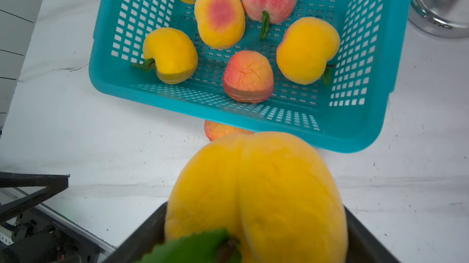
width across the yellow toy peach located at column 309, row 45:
6.3 centimetres
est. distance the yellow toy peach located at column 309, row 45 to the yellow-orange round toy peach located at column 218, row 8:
12.9 centimetres
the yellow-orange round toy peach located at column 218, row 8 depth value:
24.6 centimetres
